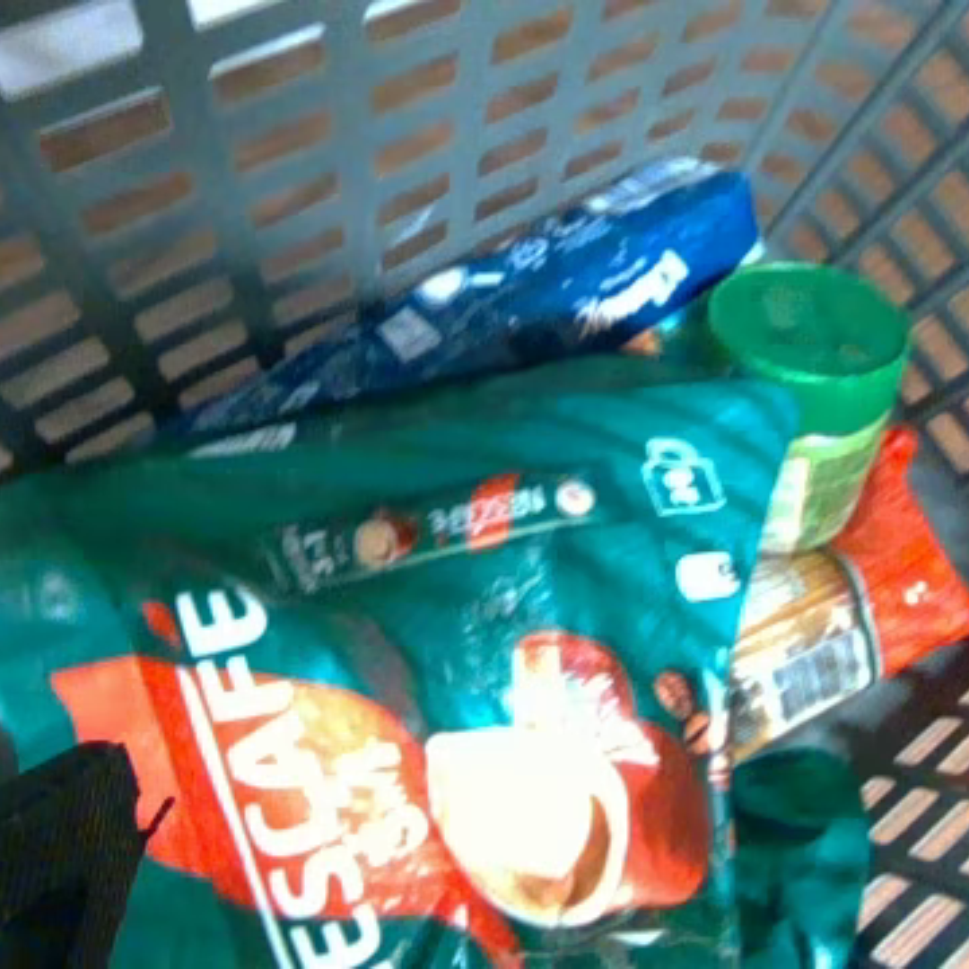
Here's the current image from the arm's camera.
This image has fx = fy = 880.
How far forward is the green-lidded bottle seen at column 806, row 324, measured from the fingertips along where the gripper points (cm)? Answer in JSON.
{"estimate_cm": 19.7}

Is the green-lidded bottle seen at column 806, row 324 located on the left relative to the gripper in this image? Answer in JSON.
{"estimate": false}

